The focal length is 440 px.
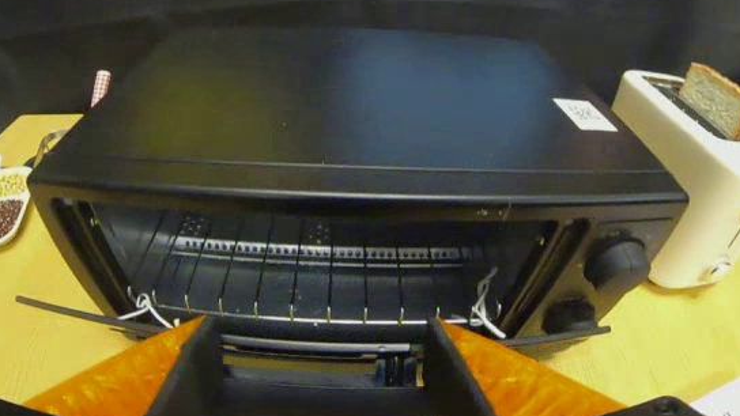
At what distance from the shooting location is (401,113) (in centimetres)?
23.1

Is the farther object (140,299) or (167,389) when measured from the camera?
(140,299)

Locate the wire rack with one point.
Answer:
(321,272)

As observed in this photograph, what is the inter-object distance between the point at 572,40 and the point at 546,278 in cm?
56.7

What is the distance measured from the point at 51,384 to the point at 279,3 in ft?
1.884

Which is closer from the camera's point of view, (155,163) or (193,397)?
(193,397)

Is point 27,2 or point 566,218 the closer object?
point 566,218

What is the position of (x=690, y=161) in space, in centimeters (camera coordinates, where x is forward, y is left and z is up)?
(29.9, -27.7, 3.3)

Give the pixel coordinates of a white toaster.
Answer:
(717, 197)

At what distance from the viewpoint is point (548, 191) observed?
18.6cm

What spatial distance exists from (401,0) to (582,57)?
329 millimetres

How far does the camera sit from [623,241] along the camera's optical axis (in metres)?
0.198

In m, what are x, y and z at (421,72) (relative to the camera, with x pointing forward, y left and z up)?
(0.280, -0.035, 0.103)

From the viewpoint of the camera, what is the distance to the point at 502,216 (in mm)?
185

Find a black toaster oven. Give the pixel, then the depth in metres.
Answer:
(350, 129), 0.215 metres

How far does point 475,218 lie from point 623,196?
77 millimetres

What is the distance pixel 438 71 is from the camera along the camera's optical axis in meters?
0.283

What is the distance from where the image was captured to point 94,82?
554 mm

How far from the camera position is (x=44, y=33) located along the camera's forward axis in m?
0.480

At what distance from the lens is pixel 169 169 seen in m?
0.180
